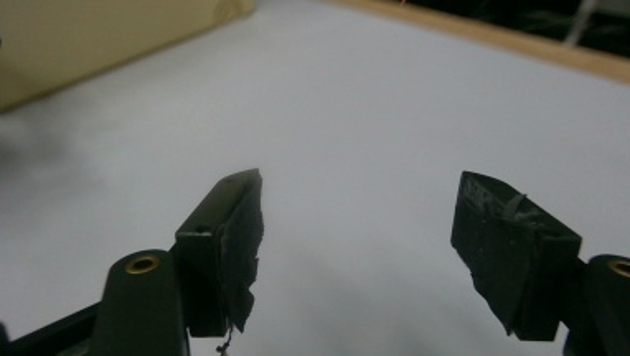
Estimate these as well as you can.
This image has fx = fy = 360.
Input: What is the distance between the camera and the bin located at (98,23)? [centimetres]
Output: 36.4
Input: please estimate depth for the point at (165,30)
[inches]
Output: 16.4
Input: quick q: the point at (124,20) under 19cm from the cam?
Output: No.
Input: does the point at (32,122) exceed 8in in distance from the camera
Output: Yes.
